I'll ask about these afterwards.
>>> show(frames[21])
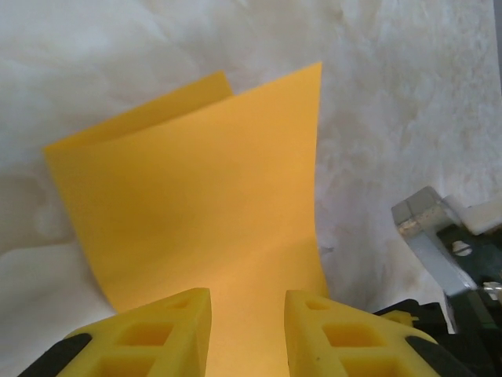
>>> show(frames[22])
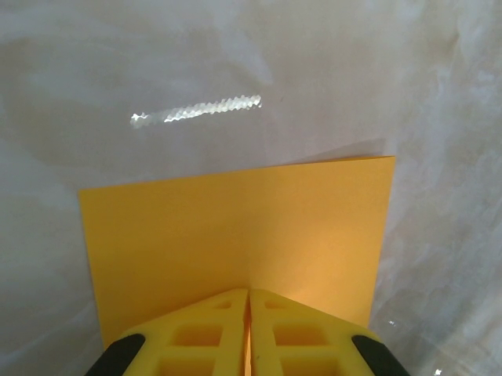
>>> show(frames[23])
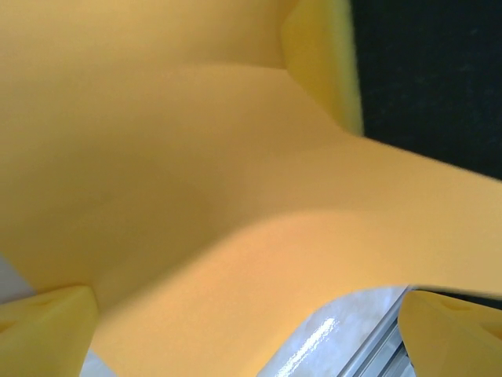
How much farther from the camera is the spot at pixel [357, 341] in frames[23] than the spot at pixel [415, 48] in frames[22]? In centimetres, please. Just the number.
9.7
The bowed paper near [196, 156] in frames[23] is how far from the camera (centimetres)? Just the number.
10.9
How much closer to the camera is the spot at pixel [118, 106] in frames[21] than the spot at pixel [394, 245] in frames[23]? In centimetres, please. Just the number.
8.9
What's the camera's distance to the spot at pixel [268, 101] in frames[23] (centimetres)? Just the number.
12.3
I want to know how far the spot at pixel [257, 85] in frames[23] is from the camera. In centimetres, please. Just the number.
11.9
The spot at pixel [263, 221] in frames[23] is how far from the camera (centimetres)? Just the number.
13.2
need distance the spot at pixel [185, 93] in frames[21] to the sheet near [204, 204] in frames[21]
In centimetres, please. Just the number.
4.9
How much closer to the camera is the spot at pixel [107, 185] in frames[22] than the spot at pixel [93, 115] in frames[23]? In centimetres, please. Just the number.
2.2
